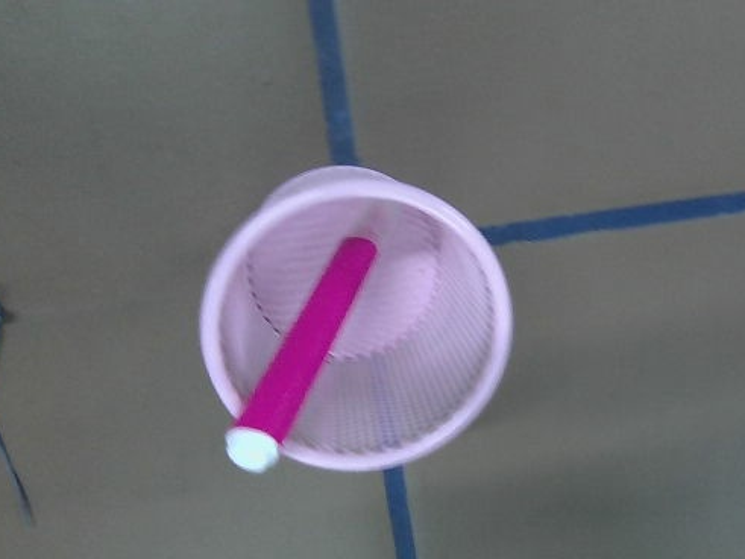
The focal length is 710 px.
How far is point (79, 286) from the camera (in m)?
0.278
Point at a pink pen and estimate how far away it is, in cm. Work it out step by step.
Location: (270, 413)
Edge pixels: (282, 342), (323, 362)
Apparent size = √((323 - 282)² + (362 - 342)²) = 46 px
Physical size ≈ 1.4 cm
Depth = focal length × physical size / apparent size = 710 × 1.4 / 46 = 21.6 cm
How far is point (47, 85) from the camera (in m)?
0.252
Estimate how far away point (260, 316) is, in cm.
28.5
